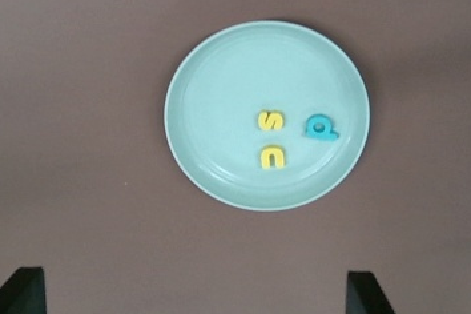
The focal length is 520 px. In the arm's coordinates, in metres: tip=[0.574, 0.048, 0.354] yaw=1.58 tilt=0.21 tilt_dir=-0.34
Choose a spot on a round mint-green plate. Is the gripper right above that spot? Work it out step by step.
Round mint-green plate: at (253, 67)
Where the gripper would land: (245, 45)
Error right in the image: about 0.007 m
Error up in the image: about -0.022 m
Image right, in the arm's axes = (cos(yaw), sin(yaw)) = (cos(1.58), sin(1.58)) = (-0.009, 1.000)
Image up, in the arm's axes = (-sin(yaw), cos(yaw)) = (-1.000, -0.009)
Move = error right * image right + error up * image up = 0.007 * (-0.009, 1.000) + (-0.022) * (-1.000, -0.009) = (0.022, 0.007) m
Target = tip + move = (0.574, 0.048) + (0.022, 0.007) = (0.596, 0.055) m
Distance to move = sqrt(0.022^2 + 0.007^2) = 0.023 m
Lined up (within 0.02 m)? 0.023 >= 0.02, so no
